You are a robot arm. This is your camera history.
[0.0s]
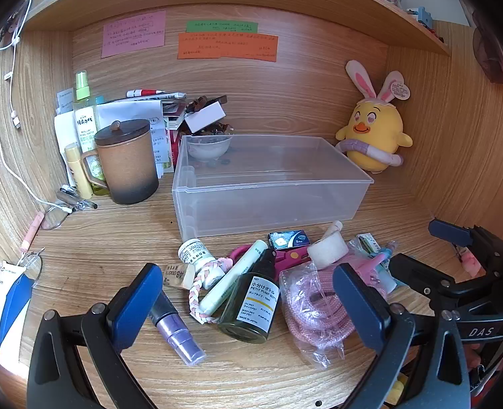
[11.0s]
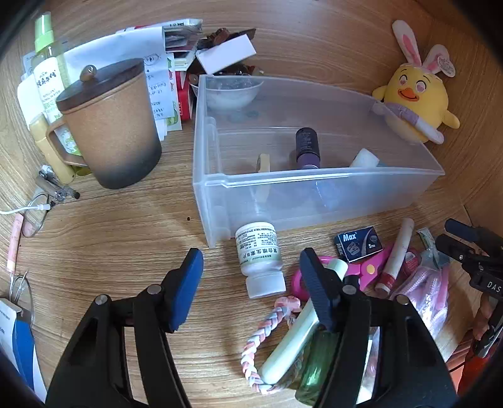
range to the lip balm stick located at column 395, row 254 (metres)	0.136
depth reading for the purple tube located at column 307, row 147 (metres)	0.187
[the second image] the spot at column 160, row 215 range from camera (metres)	0.159
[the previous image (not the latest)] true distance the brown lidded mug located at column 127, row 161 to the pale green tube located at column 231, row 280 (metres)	0.205
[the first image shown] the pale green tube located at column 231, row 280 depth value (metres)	0.180
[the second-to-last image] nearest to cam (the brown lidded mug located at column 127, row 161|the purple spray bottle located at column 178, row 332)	purple spray bottle
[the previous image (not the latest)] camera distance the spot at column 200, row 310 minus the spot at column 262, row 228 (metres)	-0.107
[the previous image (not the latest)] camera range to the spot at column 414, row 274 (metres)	0.098
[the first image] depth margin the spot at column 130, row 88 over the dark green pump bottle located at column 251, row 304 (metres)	0.193
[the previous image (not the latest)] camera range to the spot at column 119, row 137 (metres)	0.212
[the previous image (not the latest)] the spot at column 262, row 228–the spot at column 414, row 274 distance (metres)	0.189
